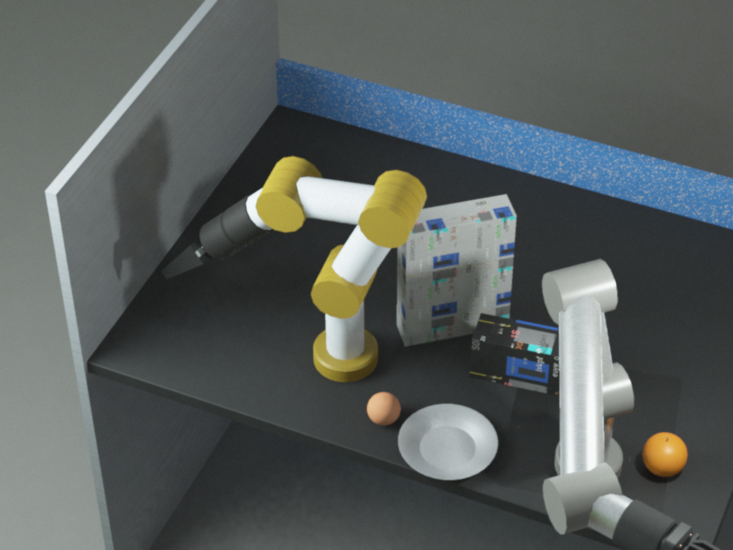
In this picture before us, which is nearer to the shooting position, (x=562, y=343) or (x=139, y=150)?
(x=562, y=343)

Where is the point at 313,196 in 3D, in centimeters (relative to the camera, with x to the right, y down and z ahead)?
(-8.6, -12.9, 303.0)

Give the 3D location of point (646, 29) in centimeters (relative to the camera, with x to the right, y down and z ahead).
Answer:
(77.3, -67.7, 510.1)

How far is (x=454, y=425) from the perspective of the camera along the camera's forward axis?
3.166 metres

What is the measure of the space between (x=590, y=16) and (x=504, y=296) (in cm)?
204.5

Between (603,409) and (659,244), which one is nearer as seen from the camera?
(603,409)

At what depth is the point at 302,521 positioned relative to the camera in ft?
12.723

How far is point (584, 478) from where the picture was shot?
2.706 metres

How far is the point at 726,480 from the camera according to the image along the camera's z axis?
10.112 ft

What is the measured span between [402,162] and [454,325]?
0.492m

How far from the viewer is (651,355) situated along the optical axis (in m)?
3.289

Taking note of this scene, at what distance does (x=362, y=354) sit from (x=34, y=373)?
3.947 ft

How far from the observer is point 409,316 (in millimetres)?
3256

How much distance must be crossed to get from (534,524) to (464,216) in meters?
0.970

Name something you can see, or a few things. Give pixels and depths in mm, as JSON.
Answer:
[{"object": "box", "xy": [516, 354], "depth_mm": 3178}, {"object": "ball", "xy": [384, 408], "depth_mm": 3135}]

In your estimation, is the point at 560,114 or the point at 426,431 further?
the point at 560,114

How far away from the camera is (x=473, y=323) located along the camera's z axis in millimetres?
3310

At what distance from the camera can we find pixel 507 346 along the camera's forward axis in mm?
3172
